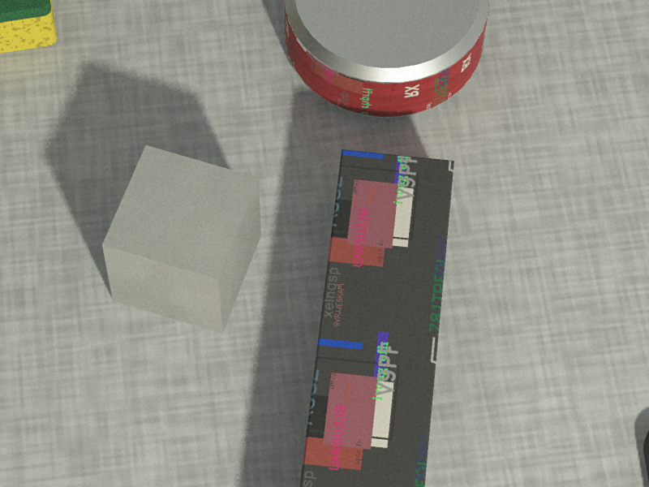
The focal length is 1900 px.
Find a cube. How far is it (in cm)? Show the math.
Pixel: (183, 239)
Edges: (159, 314), (204, 163)
Size in pixels = sqrt((204 - 159)**2 + (314 - 163)**2) = 158 px
Physical size ~ 6.4 cm
Distance from the camera = focal length * physical size / size in pixels = 1900 * 6.4 / 158 = 77.0 cm
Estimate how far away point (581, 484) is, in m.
0.719
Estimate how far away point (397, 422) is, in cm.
69.3
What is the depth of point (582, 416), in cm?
73.2
